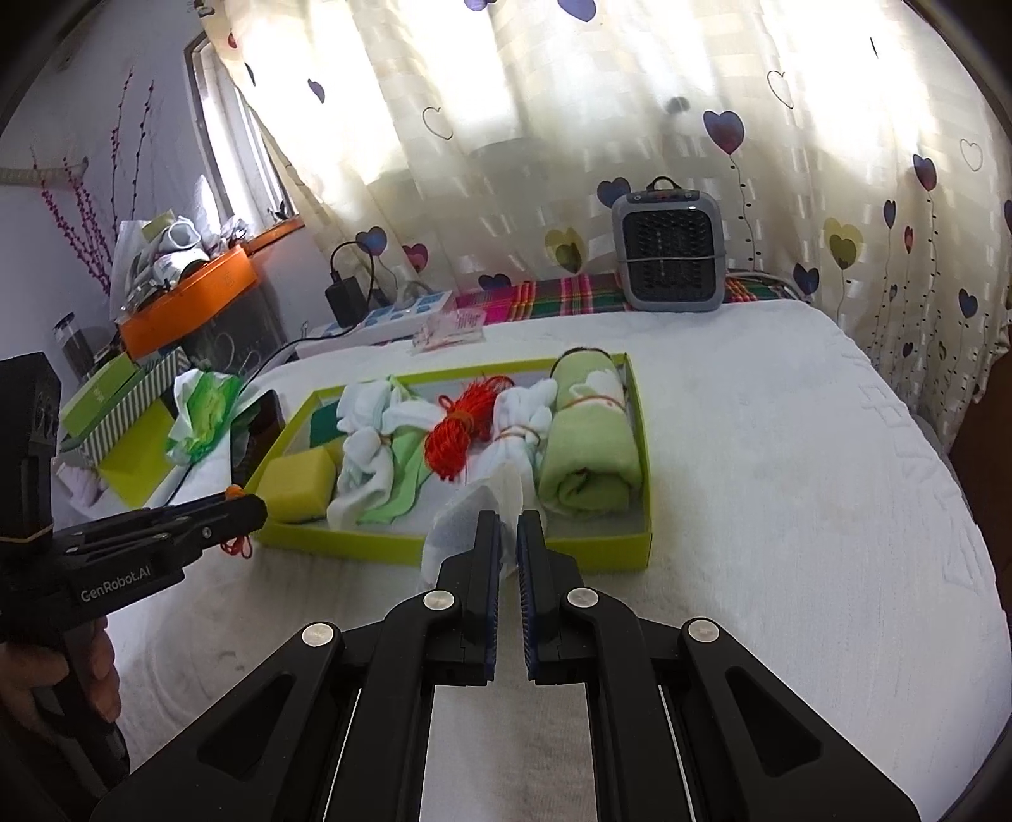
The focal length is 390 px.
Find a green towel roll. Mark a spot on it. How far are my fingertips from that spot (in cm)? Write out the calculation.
Where the fingertips would meet: pixel (506, 531), depth ≈ 12.9 cm
Green towel roll: pixel (589, 437), depth ≈ 19.1 cm
Ahead = object depth - fingertip depth = 19.1 - 12.9 = 6.2 cm
Right of the fingertips ≈ 4.2 cm
Down from the fingertips ≈ -3.0 cm
Straight-line distance = sqrt(ahead^2 + right^2 + down^2) = sqrt(6.2^2 + 4.2^2 + (-3.0)^2) = 8.1 cm
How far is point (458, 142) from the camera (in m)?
0.400
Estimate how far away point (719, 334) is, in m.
0.318
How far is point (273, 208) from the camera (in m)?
0.557
